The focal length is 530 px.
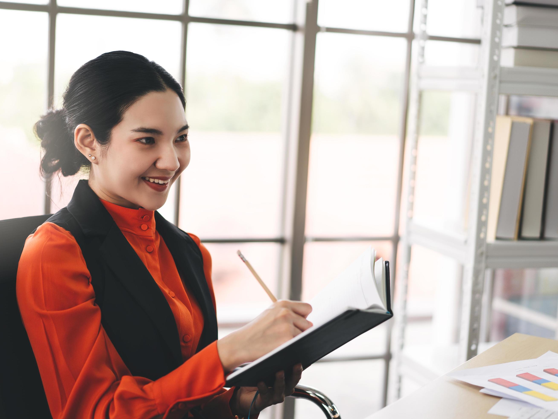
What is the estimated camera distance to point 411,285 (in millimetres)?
2485

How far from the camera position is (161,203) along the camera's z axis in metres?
1.14

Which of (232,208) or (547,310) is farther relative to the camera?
(547,310)

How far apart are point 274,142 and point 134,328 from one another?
1145 millimetres

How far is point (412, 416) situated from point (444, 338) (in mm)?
1686

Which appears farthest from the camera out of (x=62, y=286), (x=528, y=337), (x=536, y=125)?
(x=536, y=125)

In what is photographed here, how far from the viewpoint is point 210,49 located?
1.86 meters

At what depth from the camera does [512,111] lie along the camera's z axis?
236 cm

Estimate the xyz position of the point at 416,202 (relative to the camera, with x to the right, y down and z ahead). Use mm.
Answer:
(602, -30, 2338)

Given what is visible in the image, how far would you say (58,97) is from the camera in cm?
133

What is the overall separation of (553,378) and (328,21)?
148cm

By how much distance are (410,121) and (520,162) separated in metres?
0.43

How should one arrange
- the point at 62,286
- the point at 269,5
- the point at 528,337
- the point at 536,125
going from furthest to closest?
the point at 269,5, the point at 536,125, the point at 528,337, the point at 62,286

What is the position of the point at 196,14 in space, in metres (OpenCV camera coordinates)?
(-0.28, -0.67, 1.82)

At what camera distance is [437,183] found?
2.38m

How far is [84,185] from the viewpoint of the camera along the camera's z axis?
3.69 feet

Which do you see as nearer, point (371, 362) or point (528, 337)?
point (528, 337)

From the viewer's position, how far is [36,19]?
1.66 metres

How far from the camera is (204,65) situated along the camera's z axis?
1866 mm

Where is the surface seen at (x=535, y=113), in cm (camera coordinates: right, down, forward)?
(118, -44, 246)

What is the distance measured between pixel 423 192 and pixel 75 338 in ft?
5.79

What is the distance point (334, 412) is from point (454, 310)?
144cm

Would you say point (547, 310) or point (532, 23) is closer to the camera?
point (532, 23)
